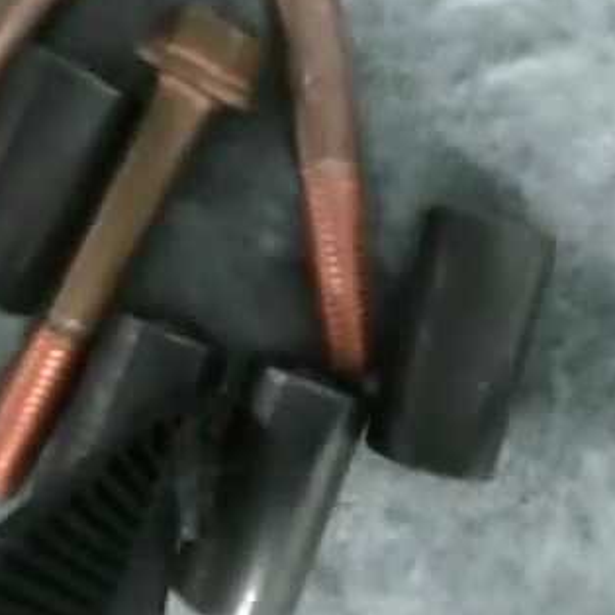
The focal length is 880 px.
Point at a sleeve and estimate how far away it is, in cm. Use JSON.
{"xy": [271, 500], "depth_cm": 11.5}
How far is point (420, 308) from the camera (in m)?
0.115
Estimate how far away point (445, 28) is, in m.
0.125
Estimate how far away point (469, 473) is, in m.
0.114
